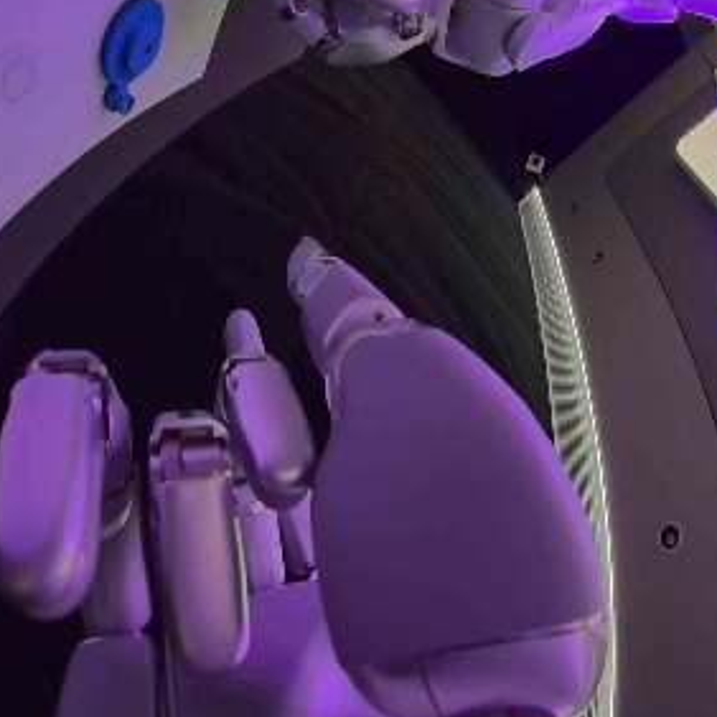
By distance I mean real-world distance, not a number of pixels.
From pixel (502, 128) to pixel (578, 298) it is 4.6ft.
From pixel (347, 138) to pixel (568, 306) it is 5.0ft.
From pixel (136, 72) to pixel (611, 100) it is 11.5ft.
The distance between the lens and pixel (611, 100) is 7.3ft.
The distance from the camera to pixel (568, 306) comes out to 6.2ft.
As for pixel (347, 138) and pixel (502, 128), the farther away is pixel (502, 128).
